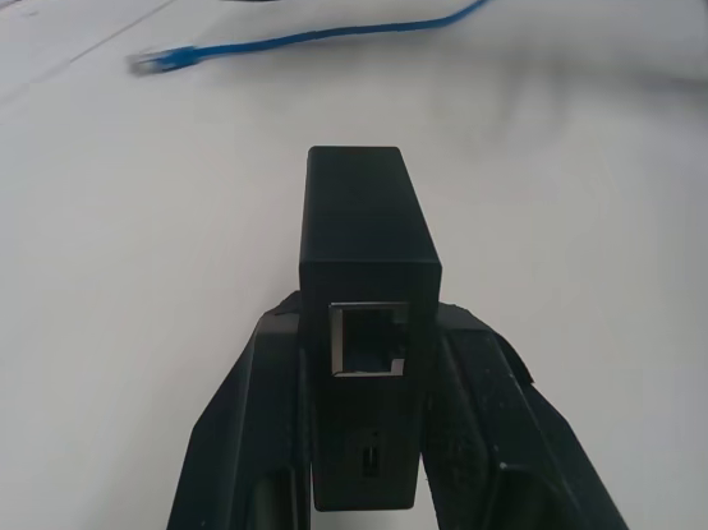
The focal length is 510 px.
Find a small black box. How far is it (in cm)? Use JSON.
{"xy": [368, 263], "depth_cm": 6.9}
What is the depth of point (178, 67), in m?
0.306
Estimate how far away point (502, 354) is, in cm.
7.1
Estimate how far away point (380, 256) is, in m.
0.070
